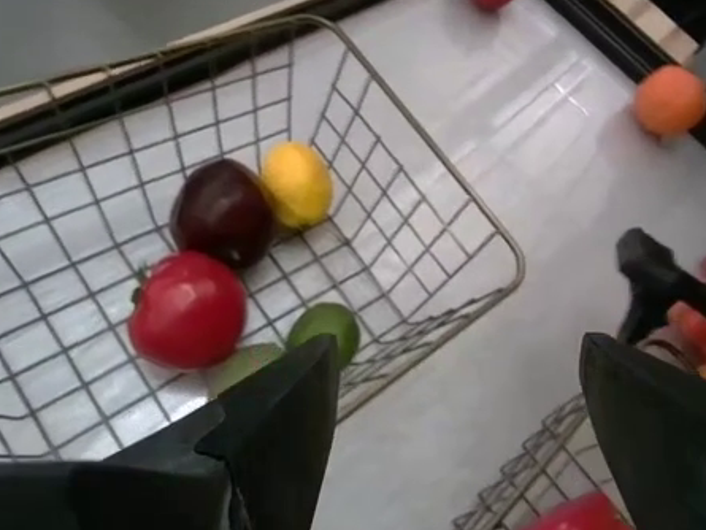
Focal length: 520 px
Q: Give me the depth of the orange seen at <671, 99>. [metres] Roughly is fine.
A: Roughly 0.53 m.
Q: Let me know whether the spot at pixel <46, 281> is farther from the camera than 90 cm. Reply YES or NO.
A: NO
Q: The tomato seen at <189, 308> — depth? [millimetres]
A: Roughly 296 mm from the viewpoint.
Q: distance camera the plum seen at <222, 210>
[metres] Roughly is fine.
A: Estimated at 0.33 m.
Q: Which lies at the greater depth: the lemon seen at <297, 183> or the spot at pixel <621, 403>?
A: The lemon seen at <297, 183> is further away.
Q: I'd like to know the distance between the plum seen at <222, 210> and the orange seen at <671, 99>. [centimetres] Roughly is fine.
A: It comes to 50 cm.
